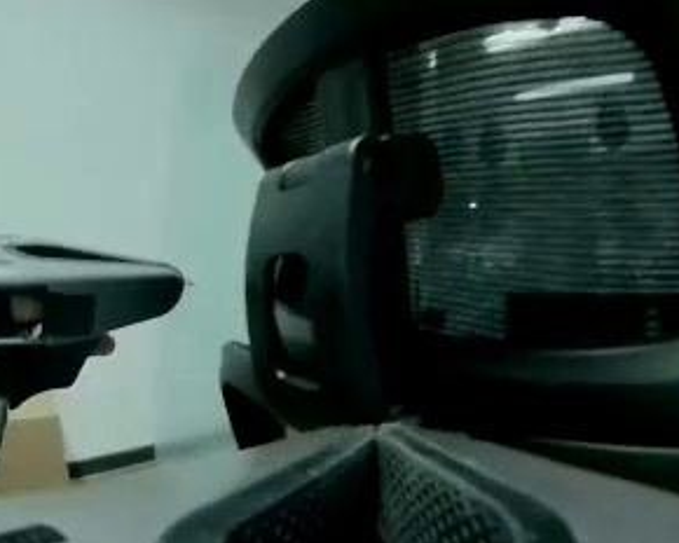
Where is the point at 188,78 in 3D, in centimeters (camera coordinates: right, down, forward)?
(-90.5, -111.9, 183.9)

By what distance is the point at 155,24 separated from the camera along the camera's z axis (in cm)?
166.8

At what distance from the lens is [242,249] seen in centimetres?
211.4

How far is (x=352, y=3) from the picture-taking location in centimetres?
10.9

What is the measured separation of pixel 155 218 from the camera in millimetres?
1762

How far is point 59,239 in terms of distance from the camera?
1.44 m

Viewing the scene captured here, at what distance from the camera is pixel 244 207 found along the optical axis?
6.955ft

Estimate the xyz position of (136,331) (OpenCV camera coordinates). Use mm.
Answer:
(-1044, 314, 1705)

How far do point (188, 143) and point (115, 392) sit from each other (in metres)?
1.38

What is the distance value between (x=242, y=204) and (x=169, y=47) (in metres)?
1.04

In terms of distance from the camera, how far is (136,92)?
164.6 cm

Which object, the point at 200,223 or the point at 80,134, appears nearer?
the point at 80,134

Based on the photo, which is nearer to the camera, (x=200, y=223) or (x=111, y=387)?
(x=111, y=387)

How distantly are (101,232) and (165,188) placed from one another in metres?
0.41

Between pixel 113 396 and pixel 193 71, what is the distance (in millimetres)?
1855

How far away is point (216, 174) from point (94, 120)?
2.369ft

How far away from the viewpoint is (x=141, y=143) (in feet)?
5.54

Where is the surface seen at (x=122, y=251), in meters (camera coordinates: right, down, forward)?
(-1.095, -0.090, 1.654)

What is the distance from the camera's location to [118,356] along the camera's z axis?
1641mm

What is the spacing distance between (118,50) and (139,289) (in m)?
2.11
